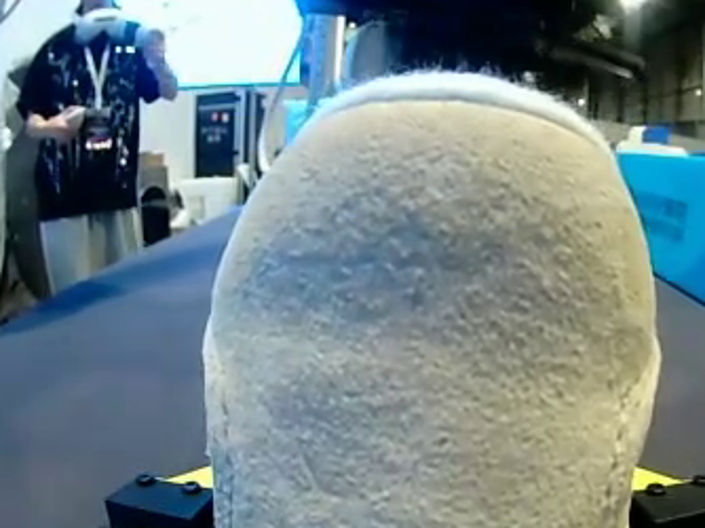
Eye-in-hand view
> Need to know if point [684, 256] is further from the camera than point [184, 429]. (yes/no)
yes
> From where the camera sits, does point [668, 117] lie nearer than point [281, 1]? (yes/no)
no
> Let me know the depth of point [617, 102].
562.7 centimetres
> Point [102, 387] nearer to the lens than point [121, 431]? (yes/no)
no
